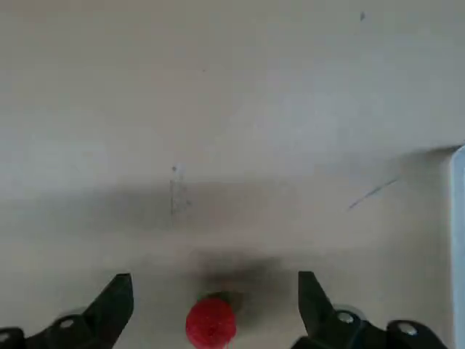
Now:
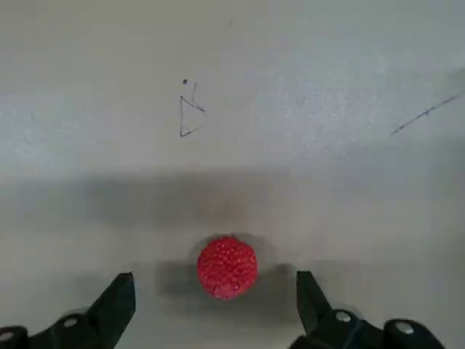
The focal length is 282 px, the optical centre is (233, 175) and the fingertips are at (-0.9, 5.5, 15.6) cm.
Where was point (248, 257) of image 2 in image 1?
[228, 320]
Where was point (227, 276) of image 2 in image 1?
[210, 338]
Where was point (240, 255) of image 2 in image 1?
[220, 319]
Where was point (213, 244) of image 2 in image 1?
[198, 309]
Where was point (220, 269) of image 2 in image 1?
[204, 332]
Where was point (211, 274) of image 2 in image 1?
[196, 336]
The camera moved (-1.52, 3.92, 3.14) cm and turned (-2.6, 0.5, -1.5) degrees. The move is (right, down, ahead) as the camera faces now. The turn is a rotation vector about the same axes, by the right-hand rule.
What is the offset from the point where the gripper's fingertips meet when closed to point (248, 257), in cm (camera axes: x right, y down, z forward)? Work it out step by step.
Same point in image 1: (228, 320)
Lens distortion: small
Without the rotation = (228, 320) rotated by (2.6, -0.5, 1.5) degrees = (222, 304)
Shift in y = 304 - 257 = 47 px
Pixels from centre = 304 - 175 = 129 px
Depth = (focal length × move down - pixels from centre × move ahead) / shift = (282 × 3.92 - 129 × 3.14) / 47 = (1105.44 - 405.06) / 47 = 700.38 / 47 = 14.9 cm
Right of the camera = (x - centre x) × depth / focal length = (248 - 233) × 14.9 / 282 = 0.8 cm
Down from the camera = (y - centre y) × depth / focal length = (257 - 175) × 14.9 / 282 = 4.3 cm
From the fingertips = (right, down, depth) - fingertips = (0.8, 4.3, 14.9) - (-0.9, 5.5, 15.6) = (1.7, -1.2, -0.7) cm
Between the fingers? maybe
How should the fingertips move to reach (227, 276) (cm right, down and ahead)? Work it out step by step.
Same point in image 1: (210, 338)
Lens distortion: small
Without the rotation = (210, 338) rotated by (2.6, -0.5, 1.5) degrees = (204, 321)
Shift in y = 321 - 276 = 45 px
Pixels from centre = 321 - 175 = 146 px
Depth = (focal length × move down - pixels from centre × move ahead) / shift = (282 × 3.92 - 146 × 3.14) / 45 = (1105.44 - 458.44) / 45 = 647 / 45 = 14.4 cm
Right of the camera = (x - centre x) × depth / focal length = (227 - 233) × 14.4 / 282 = -0.3 cm
Down from the camera = (y - centre y) × depth / focal length = (276 - 175) × 14.4 / 282 = 5.2 cm
From the fingertips = (right, down, depth) - fingertips = (-0.3, 5.2, 14.4) - (-0.9, 5.5, 15.6) = (0.6, -0.3, -1.2) cm
Between the fingers? yes
